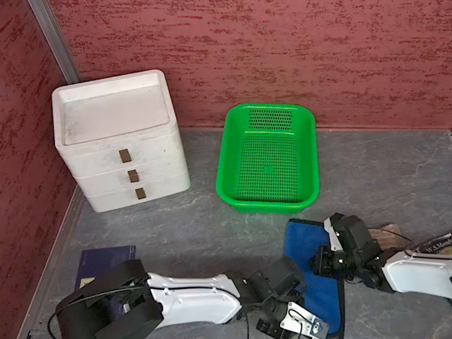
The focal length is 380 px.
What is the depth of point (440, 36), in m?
1.01
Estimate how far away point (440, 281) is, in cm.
56.2
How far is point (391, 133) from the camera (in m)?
1.23
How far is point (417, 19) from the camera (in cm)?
96.6
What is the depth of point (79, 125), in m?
0.91
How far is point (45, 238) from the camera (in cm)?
98.6
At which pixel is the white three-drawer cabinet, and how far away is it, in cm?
(119, 135), 88.0 cm
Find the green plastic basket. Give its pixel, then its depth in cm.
(268, 156), 115.2 cm
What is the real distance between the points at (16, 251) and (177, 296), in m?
0.57
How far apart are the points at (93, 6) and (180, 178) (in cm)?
48.4
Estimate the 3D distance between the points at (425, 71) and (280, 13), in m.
0.46
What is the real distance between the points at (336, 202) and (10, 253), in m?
0.81
